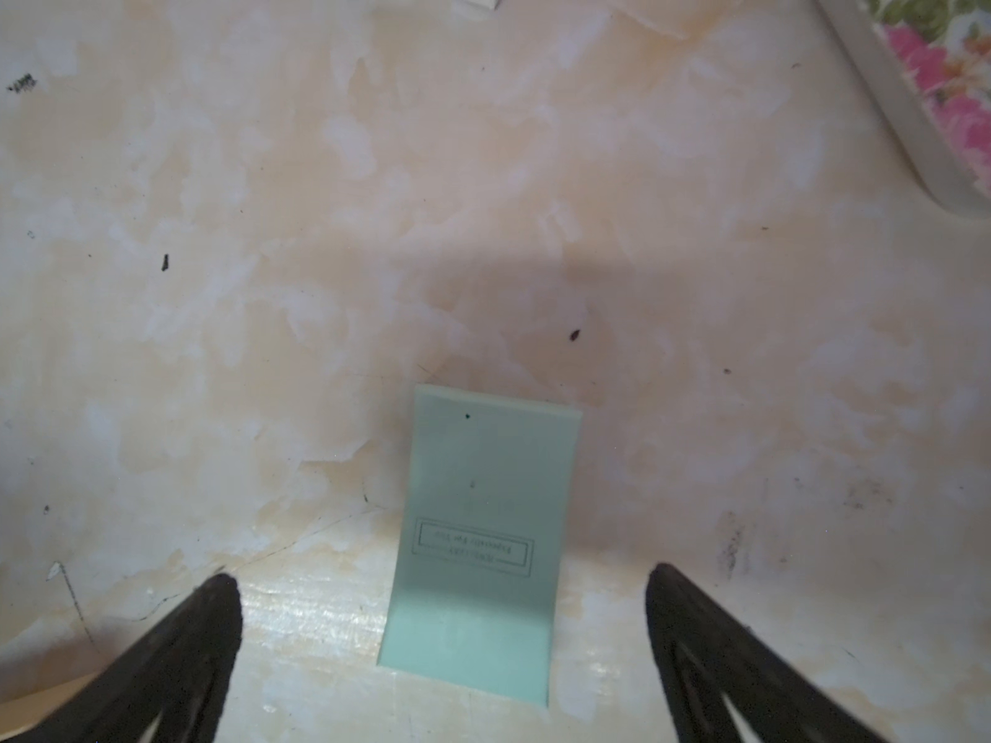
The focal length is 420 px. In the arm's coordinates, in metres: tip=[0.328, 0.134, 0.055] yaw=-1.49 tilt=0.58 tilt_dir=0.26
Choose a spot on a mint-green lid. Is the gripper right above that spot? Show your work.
Mint-green lid: pixel (482, 535)
Where the gripper would land: (456, 551)
Gap right in the image ≈ 0.008 m
Gap up in the image ≈ 0.004 m
Image right, in the arm's axes = (cos(yaw), sin(yaw)) = (cos(-1.49), sin(-1.49)) = (0.081, -0.997)
Image up, in the arm's axes = (-sin(yaw), cos(yaw)) = (0.997, 0.081)
Move = gap right × image right + gap up × image up = 0.008 × (0.081, -0.997) + 0.004 × (0.997, 0.081) = (0.005, -0.008) m
Goal = tip + move = (0.328, 0.134) + (0.005, -0.008) = (0.333, 0.126) m
Distance to move = √(0.005² + (-0.008)²) = 0.009 m
Lined up (within 0.02 m)? 0.009 < 0.02, so yes
